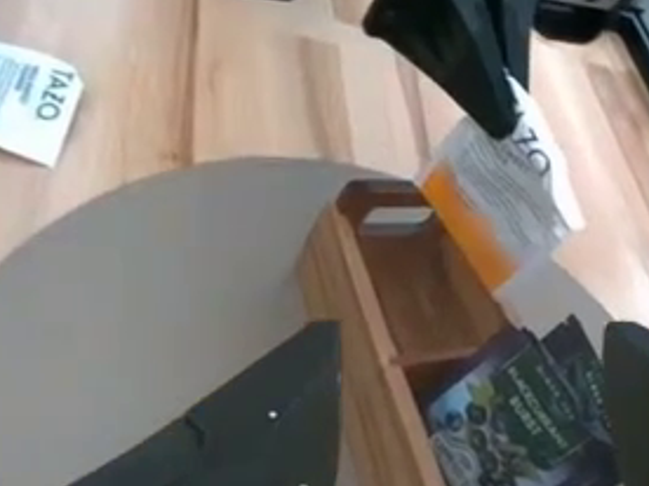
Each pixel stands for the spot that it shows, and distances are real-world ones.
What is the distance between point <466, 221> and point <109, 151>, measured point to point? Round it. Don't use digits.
nineteen centimetres
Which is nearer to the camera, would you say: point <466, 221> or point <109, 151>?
point <466, 221>
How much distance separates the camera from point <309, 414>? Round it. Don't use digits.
eight centimetres
